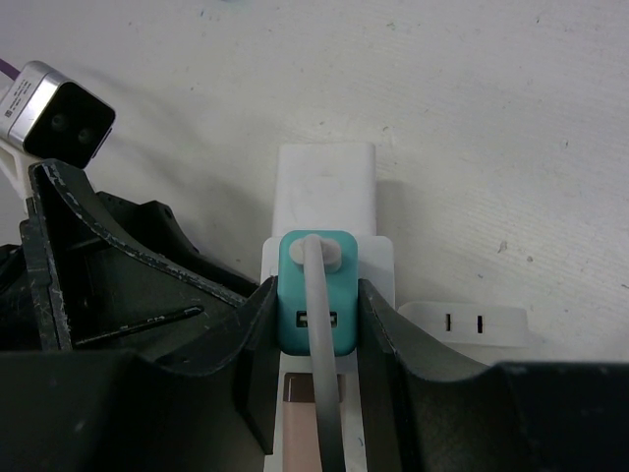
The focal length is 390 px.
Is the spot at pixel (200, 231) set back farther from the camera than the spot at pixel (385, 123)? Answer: Yes
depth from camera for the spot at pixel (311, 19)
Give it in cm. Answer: 27.3 cm
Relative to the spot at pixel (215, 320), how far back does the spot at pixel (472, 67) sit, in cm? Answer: 7.3 cm
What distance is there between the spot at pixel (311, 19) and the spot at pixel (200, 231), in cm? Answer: 17.3 cm
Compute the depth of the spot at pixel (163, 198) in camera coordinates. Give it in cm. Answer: 30.4 cm
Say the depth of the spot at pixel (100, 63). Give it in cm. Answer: 34.7 cm
